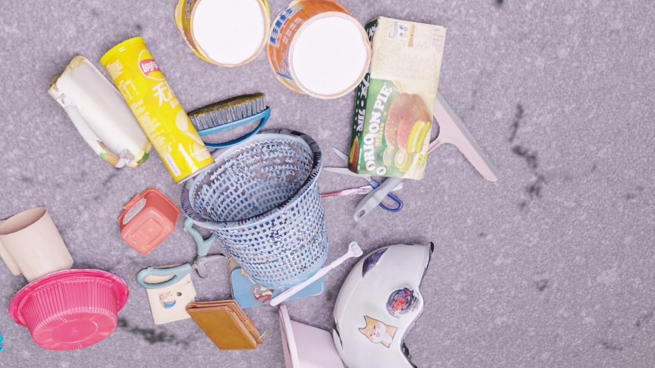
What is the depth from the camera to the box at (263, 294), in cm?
100.5
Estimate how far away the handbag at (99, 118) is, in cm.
78.3
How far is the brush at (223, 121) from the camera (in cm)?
87.3
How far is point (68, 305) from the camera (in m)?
0.89
